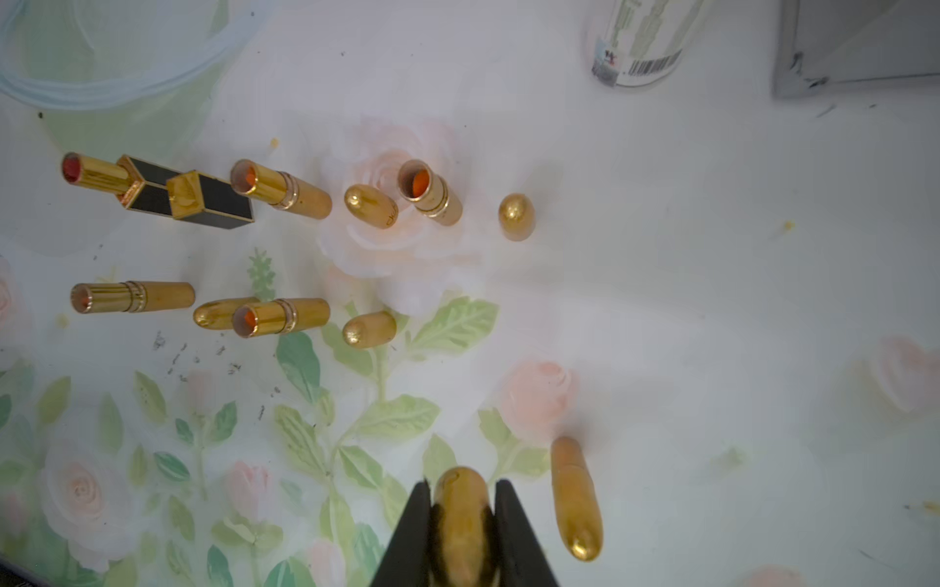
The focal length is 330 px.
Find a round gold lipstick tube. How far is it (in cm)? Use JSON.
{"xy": [579, 520], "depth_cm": 13.1}
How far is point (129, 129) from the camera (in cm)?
24.6
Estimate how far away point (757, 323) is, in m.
0.169
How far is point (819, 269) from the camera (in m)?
0.161
